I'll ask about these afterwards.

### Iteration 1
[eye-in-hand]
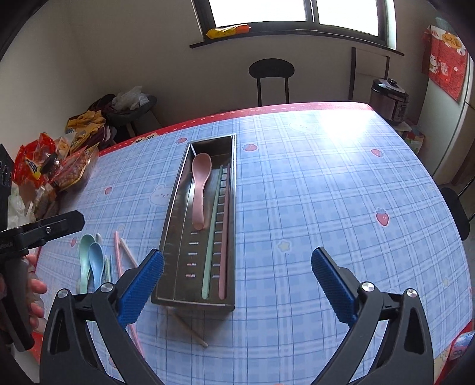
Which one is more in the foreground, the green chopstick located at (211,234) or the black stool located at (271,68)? the green chopstick
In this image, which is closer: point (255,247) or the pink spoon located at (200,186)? point (255,247)
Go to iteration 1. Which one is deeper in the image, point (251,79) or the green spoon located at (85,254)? point (251,79)

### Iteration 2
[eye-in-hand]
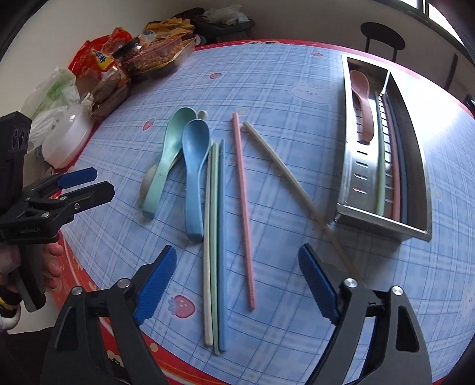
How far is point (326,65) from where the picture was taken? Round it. 25 cm
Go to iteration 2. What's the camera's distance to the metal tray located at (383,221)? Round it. 10 cm

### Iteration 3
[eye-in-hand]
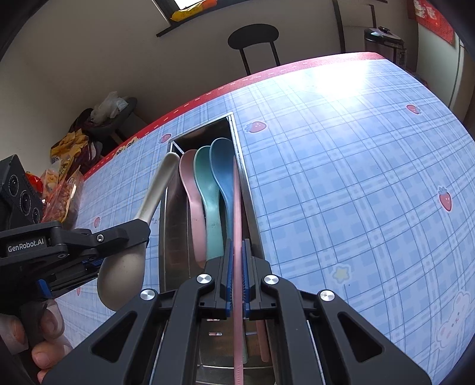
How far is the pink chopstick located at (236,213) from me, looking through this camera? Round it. 14 cm

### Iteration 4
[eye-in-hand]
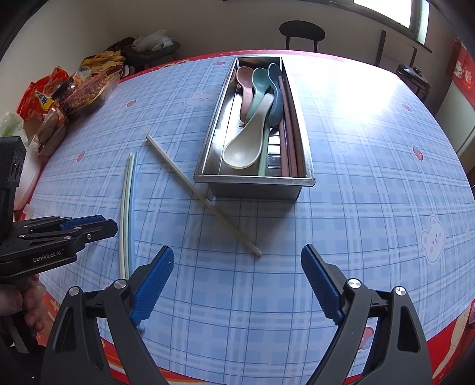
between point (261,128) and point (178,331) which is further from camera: point (261,128)
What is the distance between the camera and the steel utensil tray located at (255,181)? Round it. 14 cm

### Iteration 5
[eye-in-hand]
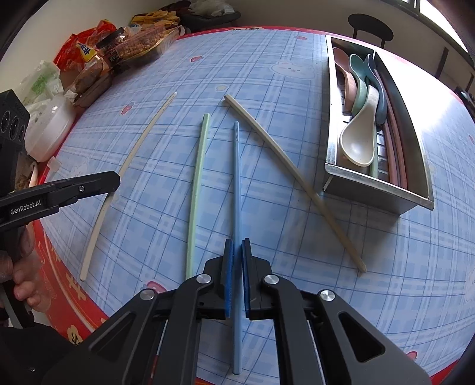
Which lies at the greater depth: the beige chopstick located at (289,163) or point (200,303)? the beige chopstick located at (289,163)
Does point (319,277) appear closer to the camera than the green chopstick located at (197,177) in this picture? yes
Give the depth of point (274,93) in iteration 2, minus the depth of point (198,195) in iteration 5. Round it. 8 cm
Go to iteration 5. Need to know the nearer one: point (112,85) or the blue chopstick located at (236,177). the blue chopstick located at (236,177)
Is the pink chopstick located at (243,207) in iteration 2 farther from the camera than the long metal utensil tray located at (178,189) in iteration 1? no
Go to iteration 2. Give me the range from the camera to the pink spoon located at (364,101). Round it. 17 cm
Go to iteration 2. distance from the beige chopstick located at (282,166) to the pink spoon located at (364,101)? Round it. 15 cm
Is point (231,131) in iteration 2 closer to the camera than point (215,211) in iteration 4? no
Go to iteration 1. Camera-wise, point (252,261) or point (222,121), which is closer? point (252,261)
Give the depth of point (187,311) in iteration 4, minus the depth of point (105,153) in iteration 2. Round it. -16 cm
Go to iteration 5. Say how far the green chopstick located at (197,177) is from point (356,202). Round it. 14 cm
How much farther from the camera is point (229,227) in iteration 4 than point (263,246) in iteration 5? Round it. 3 cm
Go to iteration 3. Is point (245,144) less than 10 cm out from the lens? no
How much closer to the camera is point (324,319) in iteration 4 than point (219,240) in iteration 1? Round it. 13 cm
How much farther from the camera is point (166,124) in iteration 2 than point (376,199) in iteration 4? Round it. 11 cm
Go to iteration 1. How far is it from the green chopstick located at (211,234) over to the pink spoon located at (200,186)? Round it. 8 cm
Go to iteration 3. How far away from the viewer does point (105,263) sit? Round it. 10 cm
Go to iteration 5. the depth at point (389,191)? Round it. 9 cm
